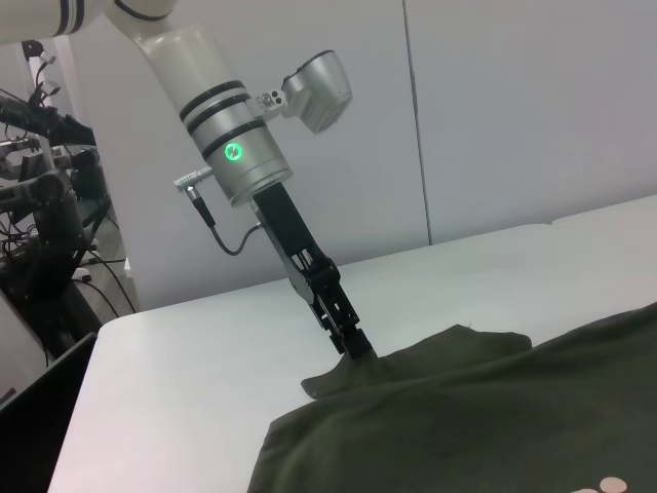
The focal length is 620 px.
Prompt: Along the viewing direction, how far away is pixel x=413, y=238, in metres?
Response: 0.865m from the camera.

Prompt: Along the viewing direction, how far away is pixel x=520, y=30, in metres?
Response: 0.814m from the camera.

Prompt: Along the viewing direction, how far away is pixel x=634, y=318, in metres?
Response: 0.536m from the camera.

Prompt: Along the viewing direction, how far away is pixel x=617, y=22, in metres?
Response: 0.834m from the camera.

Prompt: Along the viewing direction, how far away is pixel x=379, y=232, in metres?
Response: 0.855m from the camera.

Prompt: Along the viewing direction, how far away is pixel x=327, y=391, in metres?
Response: 0.502m from the camera.

